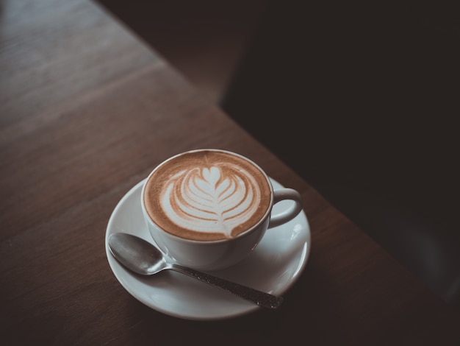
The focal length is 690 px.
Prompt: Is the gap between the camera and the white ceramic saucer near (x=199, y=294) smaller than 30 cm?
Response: No.

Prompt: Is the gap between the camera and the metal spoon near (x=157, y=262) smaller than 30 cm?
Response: No.

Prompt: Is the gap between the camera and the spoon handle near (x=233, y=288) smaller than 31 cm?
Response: No.

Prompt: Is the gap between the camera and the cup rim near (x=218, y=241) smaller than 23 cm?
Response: No.

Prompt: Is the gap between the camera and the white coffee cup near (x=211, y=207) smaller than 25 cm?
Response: No.

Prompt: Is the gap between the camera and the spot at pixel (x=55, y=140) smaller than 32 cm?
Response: No.

